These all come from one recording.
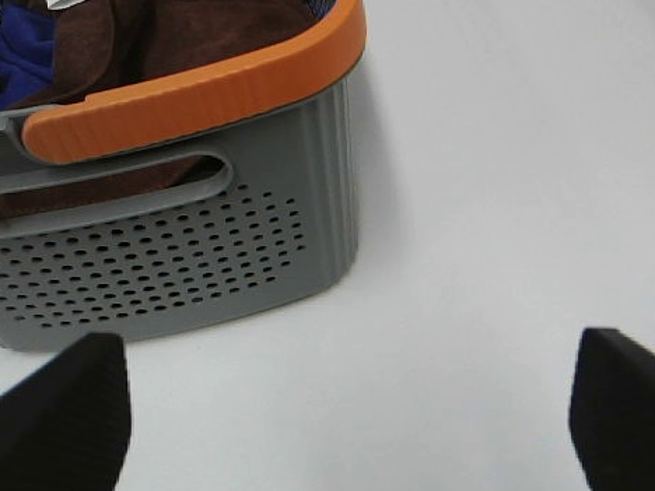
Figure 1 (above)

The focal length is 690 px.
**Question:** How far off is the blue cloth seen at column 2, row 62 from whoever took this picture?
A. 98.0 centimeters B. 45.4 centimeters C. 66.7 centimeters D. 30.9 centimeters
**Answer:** B

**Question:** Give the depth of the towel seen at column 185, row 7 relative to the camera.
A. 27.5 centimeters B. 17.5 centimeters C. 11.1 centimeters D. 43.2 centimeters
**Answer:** D

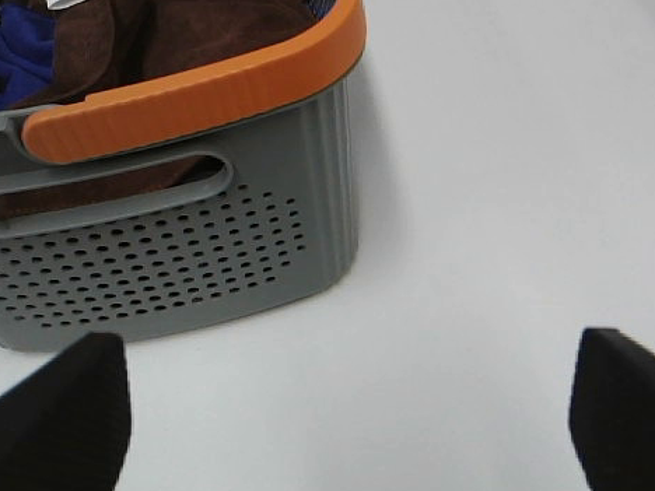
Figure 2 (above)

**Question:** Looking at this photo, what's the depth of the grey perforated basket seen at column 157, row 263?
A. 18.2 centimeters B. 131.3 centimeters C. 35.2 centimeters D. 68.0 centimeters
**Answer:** C

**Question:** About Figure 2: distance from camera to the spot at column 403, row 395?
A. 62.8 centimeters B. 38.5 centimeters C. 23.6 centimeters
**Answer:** B

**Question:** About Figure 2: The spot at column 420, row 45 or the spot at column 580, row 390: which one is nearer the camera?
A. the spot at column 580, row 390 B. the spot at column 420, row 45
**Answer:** A

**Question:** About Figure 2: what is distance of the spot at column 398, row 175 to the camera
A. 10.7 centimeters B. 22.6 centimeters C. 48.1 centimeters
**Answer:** C

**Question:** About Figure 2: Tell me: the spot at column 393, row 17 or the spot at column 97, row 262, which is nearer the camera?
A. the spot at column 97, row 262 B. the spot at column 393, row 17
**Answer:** A

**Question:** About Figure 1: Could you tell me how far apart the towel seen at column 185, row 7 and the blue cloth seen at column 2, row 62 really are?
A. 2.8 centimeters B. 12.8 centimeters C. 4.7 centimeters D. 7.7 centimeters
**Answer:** B

